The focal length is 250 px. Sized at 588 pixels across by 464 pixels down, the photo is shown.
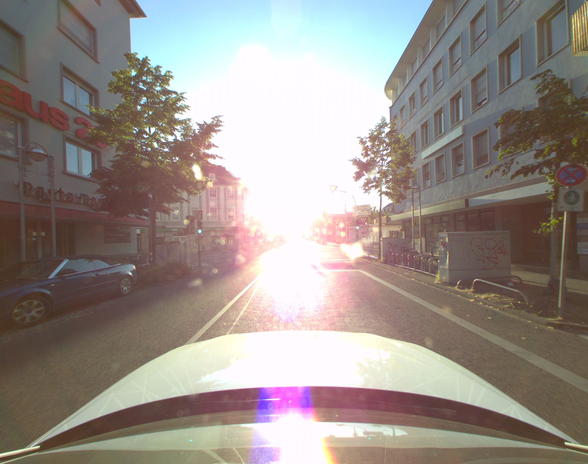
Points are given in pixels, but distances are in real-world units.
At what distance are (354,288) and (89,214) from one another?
12.1m

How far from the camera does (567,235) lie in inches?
377

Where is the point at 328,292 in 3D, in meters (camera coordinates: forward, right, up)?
(6.86, 0.97, -1.69)

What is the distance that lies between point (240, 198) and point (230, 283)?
35758mm

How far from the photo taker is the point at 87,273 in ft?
20.8

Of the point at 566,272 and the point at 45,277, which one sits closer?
the point at 45,277

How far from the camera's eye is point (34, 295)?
198 inches

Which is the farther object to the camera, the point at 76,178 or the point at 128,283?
the point at 76,178

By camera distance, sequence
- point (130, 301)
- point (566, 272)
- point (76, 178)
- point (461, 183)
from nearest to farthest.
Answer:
point (130, 301) < point (566, 272) < point (76, 178) < point (461, 183)

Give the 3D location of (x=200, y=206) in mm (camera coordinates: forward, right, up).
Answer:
(40498, -15377, 4148)

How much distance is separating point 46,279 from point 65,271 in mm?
457

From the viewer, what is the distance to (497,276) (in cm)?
728

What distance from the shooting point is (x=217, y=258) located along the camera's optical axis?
2216 cm

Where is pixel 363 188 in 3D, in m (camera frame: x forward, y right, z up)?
(15.44, 4.34, 2.67)

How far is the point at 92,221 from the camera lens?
32.0ft

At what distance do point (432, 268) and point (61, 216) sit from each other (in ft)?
45.9

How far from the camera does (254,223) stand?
54.7m

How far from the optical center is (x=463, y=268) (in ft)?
25.8

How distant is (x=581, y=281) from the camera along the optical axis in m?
7.25

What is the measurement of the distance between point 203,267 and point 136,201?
5.49 m

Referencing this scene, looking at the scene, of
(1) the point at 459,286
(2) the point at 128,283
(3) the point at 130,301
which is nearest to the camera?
(3) the point at 130,301

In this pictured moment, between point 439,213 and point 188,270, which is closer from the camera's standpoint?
point 188,270

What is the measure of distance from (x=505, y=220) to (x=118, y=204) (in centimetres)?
1738
